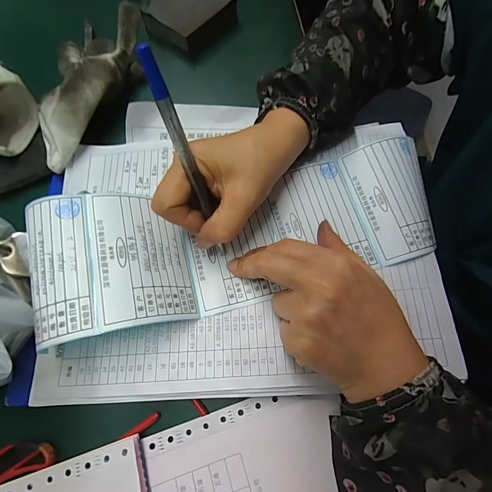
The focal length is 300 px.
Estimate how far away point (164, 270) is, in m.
0.213
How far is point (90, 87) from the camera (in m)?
0.258
